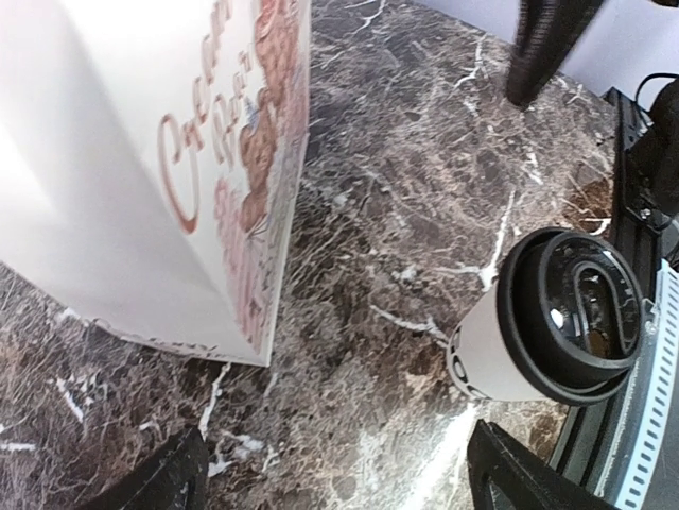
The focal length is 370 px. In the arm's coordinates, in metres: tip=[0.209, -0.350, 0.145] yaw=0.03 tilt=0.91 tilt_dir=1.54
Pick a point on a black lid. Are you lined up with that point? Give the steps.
Black lid: at (569, 296)
Going straight down, the gripper lands at: (320, 441)
Gap right in the image: about 0.101 m
Gap up in the image: about 0.050 m
Image right, in the arm's axes = (cos(yaw), sin(yaw)) = (cos(0.03), sin(0.03)) = (1.000, 0.030)
Image up, in the arm's axes = (-sin(yaw), cos(yaw)) = (-0.030, 1.000)
Move = gap right * image right + gap up * image up = 0.101 * (1.000, 0.030) + 0.050 * (-0.030, 1.000) = (0.100, 0.053) m
Target = tip + move = (0.209, -0.350) + (0.100, 0.053) = (0.309, -0.297) m
Length of the move = sqrt(0.100^2 + 0.053^2) = 0.113 m
Lined up (within 0.02 m)? 0.113 >= 0.02, so no
